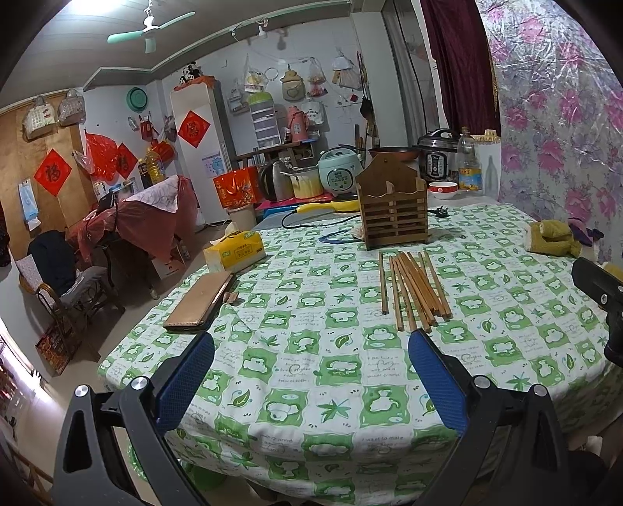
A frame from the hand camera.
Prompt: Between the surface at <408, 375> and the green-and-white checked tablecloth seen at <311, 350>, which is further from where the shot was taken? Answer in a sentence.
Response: The green-and-white checked tablecloth seen at <311, 350>, it's more distant.

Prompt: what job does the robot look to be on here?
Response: It looks like it's putting the loose wooden chopsticks into the slatted holder, though none are in the gripper yet.

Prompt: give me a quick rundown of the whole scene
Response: A cluttered home room with a big table under a green and white patterned cloth, holding a bundle of wooden sticks, a slatted wooden holder, a brown case and a yellow pack. Behind it are kitchen appliances, bags hung on the wall and red diamond-shaped decorations. A ceiling fan is at the top left and a floral curtain is on the right.

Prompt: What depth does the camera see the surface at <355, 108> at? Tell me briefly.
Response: Estimated at 212.5 centimeters.

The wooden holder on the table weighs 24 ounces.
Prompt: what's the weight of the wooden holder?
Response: It weighs 24 ounces.

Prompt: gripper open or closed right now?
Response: It's open, with a wide gap between the two blue-padded fingers.

